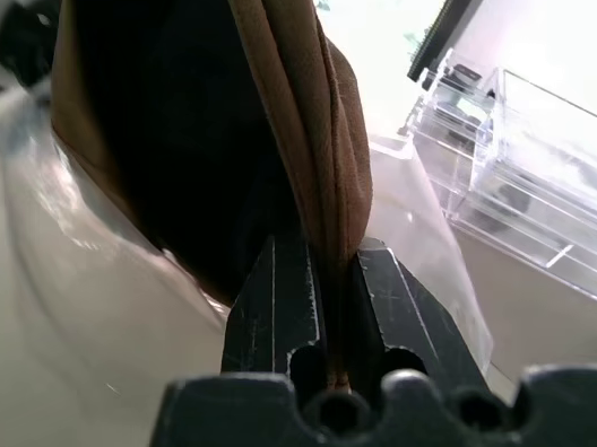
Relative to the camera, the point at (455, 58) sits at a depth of 74.2 cm.
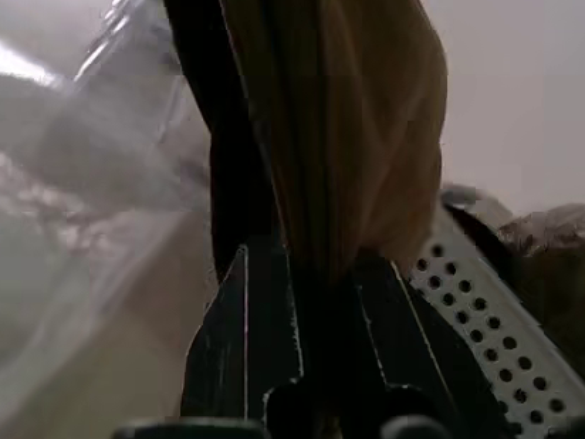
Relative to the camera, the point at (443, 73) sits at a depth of 12.3 cm.
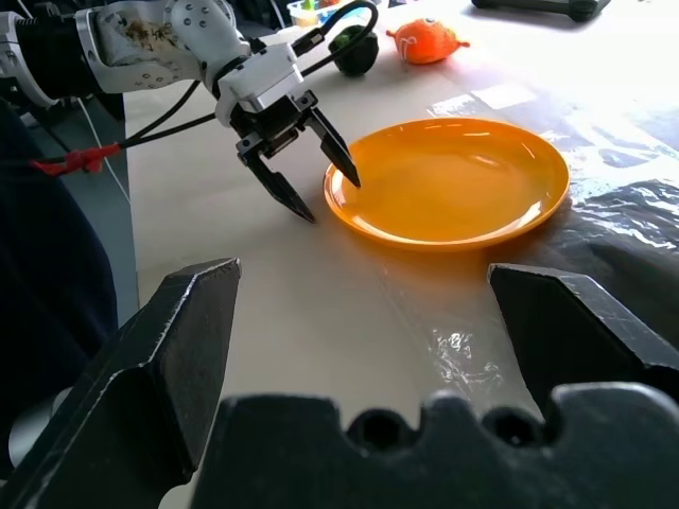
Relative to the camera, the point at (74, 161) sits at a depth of 36.0 cm.
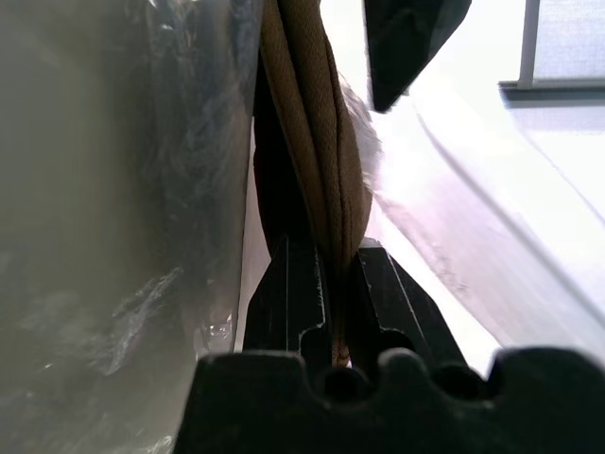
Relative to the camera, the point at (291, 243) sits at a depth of 8.2 cm.
